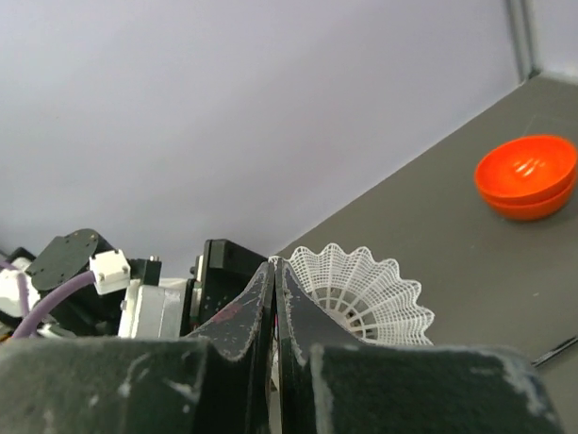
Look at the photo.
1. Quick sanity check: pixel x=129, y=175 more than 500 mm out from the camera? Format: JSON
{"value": true}
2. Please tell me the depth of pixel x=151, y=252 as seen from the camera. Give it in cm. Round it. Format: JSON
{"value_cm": 74}
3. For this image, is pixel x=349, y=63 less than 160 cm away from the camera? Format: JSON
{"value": true}
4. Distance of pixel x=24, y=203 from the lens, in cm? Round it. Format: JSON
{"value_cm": 63}
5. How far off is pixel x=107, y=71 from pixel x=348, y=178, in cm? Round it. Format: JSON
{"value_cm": 48}
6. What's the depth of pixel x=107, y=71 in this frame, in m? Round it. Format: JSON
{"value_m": 0.56}
